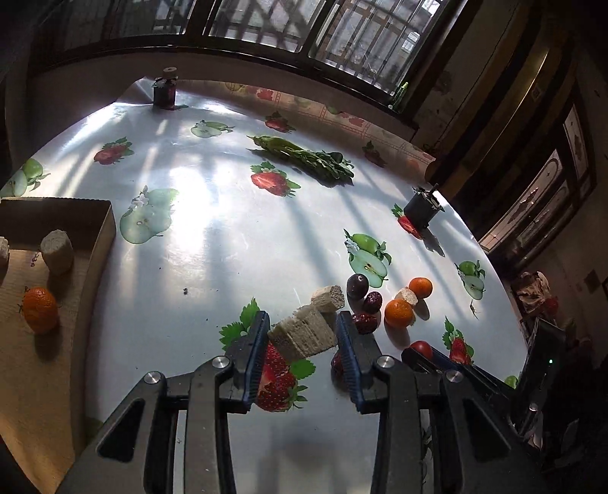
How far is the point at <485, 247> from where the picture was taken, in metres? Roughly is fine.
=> 2.26 m
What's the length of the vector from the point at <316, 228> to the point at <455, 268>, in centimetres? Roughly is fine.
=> 30 cm
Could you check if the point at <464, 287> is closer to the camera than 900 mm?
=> yes
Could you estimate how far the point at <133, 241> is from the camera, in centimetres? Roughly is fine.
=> 18 cm
